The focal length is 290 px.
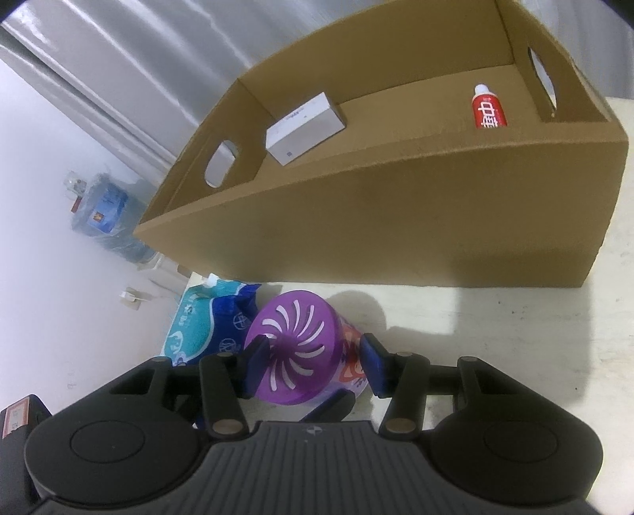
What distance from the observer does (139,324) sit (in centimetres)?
123.5

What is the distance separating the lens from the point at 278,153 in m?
0.373

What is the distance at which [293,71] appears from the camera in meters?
0.361

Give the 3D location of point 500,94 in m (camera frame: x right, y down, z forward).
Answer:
(0.201, -0.181, 0.231)

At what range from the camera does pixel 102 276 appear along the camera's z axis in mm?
1084

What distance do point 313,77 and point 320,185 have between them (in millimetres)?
323

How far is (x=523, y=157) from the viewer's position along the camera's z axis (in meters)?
0.079

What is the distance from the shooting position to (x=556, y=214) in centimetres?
9.4

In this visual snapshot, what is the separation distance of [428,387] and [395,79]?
379mm

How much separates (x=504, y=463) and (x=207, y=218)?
0.210 m

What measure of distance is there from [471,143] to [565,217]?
0.059m

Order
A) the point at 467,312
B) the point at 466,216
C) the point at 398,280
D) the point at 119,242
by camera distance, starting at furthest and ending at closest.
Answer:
the point at 119,242, the point at 398,280, the point at 467,312, the point at 466,216

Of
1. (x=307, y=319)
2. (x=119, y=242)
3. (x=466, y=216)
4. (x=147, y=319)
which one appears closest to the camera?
(x=466, y=216)

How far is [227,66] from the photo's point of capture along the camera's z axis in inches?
21.59

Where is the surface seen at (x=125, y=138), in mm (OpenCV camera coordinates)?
(-581, -390, 726)

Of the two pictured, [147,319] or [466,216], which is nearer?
[466,216]

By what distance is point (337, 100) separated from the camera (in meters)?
0.388

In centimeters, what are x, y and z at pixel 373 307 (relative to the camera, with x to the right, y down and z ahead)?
(4.8, 3.4, 23.0)

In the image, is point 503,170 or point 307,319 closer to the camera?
point 503,170

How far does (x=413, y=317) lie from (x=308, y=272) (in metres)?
0.095

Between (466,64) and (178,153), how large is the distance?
682mm

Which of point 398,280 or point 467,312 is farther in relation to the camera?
point 398,280

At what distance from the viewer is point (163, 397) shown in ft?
0.216
